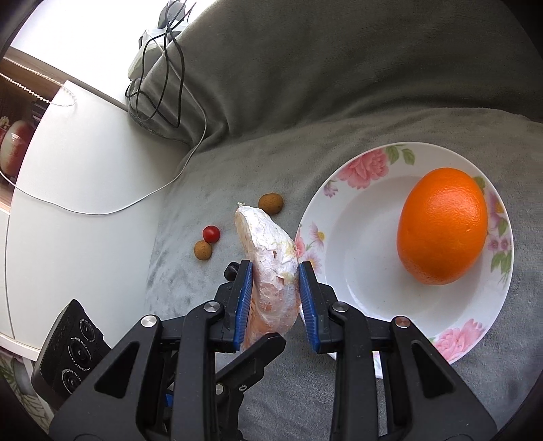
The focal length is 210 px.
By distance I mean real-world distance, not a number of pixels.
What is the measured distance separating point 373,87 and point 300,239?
18.9cm

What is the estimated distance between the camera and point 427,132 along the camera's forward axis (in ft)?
0.495

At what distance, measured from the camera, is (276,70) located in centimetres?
20.7

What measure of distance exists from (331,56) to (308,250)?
0.649 feet

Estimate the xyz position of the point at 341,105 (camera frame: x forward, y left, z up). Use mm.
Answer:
(232, -88, 139)

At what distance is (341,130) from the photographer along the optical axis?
0.216m

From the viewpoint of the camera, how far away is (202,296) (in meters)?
0.272

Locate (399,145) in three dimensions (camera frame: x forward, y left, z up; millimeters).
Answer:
(143, -104, 56)

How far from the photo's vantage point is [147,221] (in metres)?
0.426

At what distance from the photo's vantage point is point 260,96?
0.848 feet

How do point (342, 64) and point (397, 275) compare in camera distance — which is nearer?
point (397, 275)

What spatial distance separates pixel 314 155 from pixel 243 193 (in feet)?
0.362

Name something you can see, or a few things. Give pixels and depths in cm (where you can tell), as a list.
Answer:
- large orange (441, 226): 8.4 cm
- white table (85, 190)
- plate (339, 176): 17.1 cm
- wedge (268, 251): 11.5 cm

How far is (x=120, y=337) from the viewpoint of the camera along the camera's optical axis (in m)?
0.348

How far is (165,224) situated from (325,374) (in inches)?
16.28

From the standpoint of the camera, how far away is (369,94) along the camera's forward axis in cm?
19.9

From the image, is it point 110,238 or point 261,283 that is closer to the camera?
point 261,283
